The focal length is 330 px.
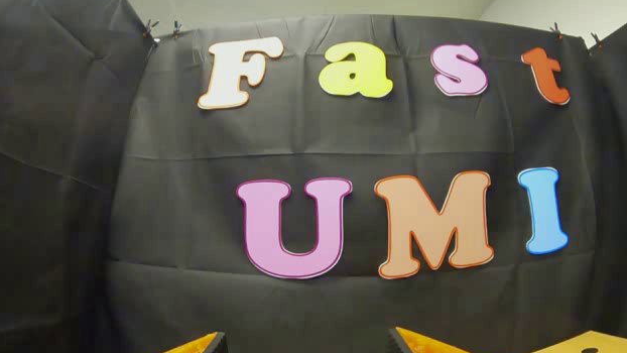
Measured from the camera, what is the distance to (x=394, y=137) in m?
0.858

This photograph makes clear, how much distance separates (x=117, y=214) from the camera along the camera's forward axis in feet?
2.750

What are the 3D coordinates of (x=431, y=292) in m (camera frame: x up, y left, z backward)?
(-0.337, -0.306, -0.729)

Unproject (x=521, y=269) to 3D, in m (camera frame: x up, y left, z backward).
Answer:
(-0.291, -0.581, -0.716)

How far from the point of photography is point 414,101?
0.891m

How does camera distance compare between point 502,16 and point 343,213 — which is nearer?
point 343,213

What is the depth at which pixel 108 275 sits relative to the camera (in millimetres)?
758

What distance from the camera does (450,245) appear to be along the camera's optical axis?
76.0cm

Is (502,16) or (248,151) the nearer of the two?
(248,151)

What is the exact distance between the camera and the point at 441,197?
0.785 meters

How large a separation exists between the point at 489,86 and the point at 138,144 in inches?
45.70

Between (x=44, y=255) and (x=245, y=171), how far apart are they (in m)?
0.586

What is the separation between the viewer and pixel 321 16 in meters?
1.047

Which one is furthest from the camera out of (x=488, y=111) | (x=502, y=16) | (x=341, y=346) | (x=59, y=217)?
(x=502, y=16)

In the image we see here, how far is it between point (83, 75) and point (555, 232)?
4.589 ft

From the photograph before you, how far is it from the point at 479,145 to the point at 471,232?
0.281 meters

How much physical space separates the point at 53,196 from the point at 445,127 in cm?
103.6

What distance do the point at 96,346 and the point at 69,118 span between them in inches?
27.55

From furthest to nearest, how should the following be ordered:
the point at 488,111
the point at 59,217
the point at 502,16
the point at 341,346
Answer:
the point at 502,16 > the point at 488,111 > the point at 341,346 > the point at 59,217

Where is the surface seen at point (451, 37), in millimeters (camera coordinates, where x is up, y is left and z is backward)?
(563, -496, -969)

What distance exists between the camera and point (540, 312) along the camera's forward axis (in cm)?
66.2

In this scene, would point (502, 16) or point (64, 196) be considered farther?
point (502, 16)

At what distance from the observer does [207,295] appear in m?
0.749
